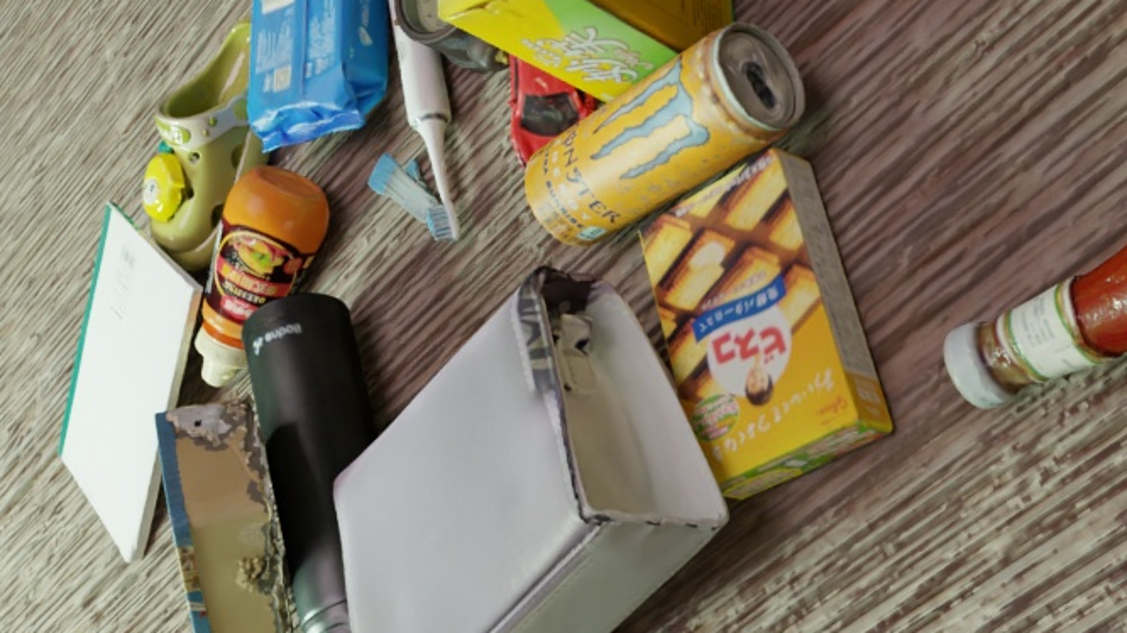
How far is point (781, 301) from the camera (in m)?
0.696
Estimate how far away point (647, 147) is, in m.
0.726
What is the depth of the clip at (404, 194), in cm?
93.5
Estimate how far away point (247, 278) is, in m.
0.973
